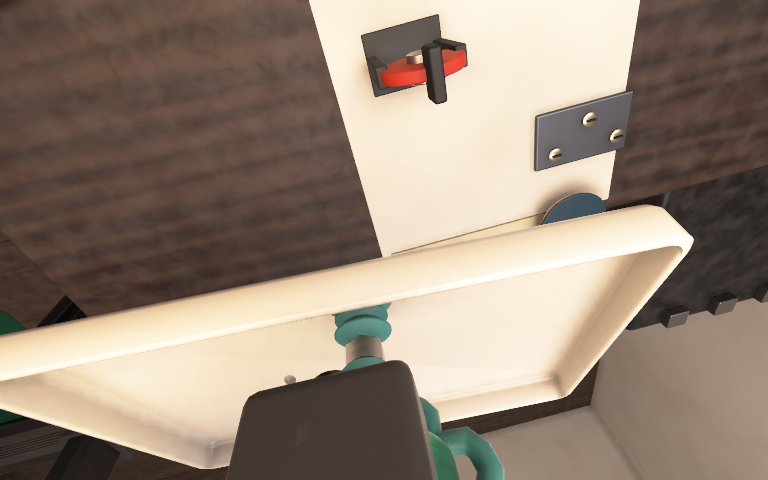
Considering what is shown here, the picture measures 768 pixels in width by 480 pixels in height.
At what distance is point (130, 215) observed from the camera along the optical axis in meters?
0.618

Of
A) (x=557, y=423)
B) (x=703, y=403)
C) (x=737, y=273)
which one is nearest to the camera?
(x=737, y=273)

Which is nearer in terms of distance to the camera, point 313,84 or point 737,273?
point 313,84

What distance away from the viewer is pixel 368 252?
0.735m

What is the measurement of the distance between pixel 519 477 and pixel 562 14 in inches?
115.47

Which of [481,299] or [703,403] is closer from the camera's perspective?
[481,299]

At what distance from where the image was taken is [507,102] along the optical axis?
604mm

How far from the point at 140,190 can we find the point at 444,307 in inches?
25.24

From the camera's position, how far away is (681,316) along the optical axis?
3.447 ft

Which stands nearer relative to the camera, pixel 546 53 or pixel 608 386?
pixel 546 53

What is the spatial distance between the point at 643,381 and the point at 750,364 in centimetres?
77.5

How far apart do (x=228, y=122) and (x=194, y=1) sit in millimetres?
160

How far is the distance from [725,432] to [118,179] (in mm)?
2388

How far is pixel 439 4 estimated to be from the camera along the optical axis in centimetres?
51.1

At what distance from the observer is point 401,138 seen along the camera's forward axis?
0.611 m

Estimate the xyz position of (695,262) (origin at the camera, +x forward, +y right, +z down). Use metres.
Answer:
(0.973, 0.867, 0.063)

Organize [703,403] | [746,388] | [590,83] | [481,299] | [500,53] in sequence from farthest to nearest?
1. [703,403]
2. [746,388]
3. [590,83]
4. [500,53]
5. [481,299]

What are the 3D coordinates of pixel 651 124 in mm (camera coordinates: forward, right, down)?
(667, 510, -220)

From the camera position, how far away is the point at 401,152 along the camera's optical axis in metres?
0.625

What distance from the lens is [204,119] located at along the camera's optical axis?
55.1 centimetres

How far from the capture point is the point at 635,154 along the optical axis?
698mm

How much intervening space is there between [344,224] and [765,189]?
1039 millimetres

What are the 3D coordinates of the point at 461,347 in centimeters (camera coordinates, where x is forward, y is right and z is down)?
(17.8, 4.0, 5.5)
